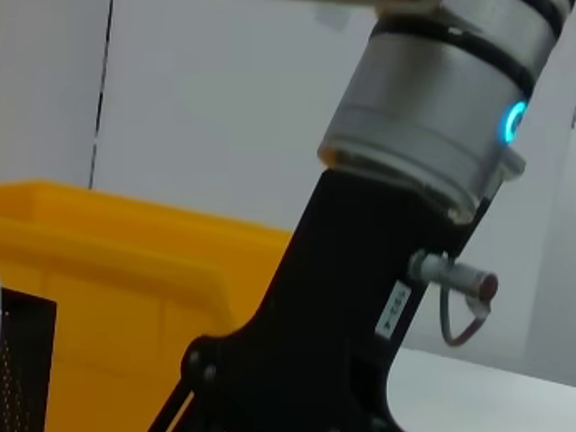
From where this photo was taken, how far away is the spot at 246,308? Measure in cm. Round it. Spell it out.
fifty-seven centimetres
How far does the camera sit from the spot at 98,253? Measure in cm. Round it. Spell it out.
forty-five centimetres
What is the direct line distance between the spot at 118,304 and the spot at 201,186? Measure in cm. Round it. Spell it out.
forty-five centimetres
